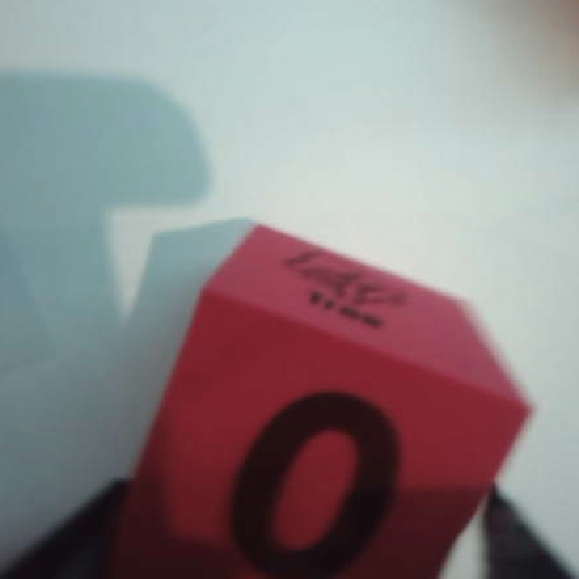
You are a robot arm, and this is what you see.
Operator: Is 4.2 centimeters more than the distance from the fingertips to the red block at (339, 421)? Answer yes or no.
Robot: Yes.
